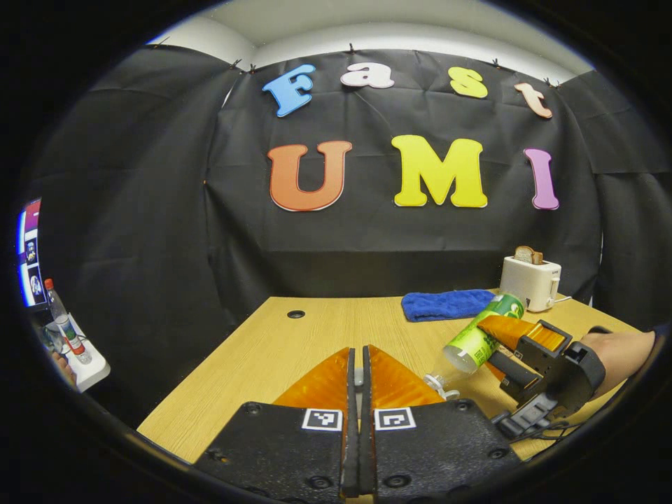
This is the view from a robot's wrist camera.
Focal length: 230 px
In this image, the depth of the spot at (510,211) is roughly 59.6 cm.
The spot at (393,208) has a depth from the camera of 69.3 cm.
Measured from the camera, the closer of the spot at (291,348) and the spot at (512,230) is the spot at (291,348).
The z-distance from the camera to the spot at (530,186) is 54.9 cm.
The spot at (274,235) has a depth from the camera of 74.9 cm.
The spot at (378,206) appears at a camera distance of 70.0 cm.
